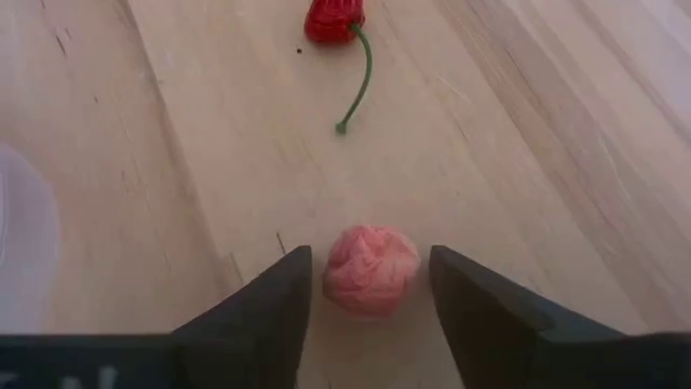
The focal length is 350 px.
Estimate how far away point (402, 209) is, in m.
0.116
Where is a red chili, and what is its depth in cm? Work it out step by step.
Pixel: (335, 25)
Opposite edges: (306, 22), (364, 22)
Apparent size = 364 - 306 = 58 px
Real size ~ 2.2 cm
Depth = focal length * real size / apparent size = 350 * 2.2 / 58 = 13.3 cm
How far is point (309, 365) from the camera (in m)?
0.103
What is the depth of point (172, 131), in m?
0.129
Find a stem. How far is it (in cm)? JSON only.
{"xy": [341, 125], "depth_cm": 12.5}
